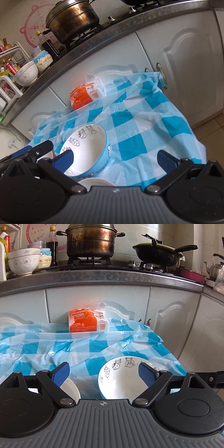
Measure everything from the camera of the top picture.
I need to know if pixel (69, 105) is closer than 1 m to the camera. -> yes
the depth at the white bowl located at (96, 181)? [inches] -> approx. 6.5 in
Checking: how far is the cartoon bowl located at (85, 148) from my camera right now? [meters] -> approx. 0.289 m
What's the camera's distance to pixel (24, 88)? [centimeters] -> approx. 52.8 cm
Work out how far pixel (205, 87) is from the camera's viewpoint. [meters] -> approx. 0.543 m
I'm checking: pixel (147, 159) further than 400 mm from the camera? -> no
